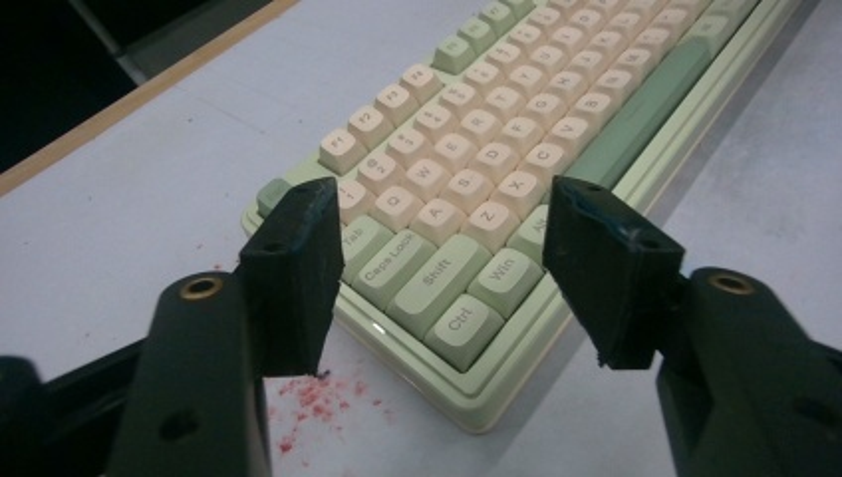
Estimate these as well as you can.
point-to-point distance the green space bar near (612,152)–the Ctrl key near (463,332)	3.8 inches
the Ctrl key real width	0.8 inches
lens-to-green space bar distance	6.7 inches
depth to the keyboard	7.8 inches
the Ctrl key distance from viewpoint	5.5 inches
